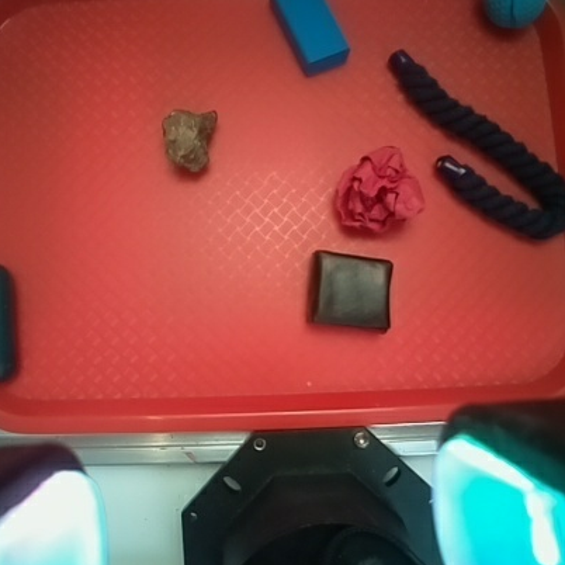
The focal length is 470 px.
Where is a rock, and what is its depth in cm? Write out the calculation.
Pixel: (190, 138)
Endpoints: (187, 172), (190, 111)
Apparent span = sqrt((190 - 187)**2 + (172 - 111)**2) = 61 px
Physical span ~ 3.4 cm
Depth = focal length * physical span / apparent span = 470 * 3.4 / 61 = 26.2 cm
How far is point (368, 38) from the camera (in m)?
0.297
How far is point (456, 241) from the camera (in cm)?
29.0
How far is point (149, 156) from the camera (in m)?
0.288
